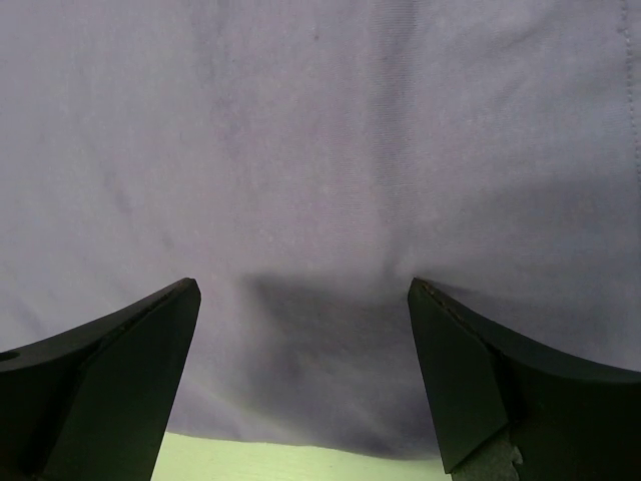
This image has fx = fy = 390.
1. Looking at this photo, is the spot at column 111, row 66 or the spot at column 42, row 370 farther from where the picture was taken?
The spot at column 111, row 66.
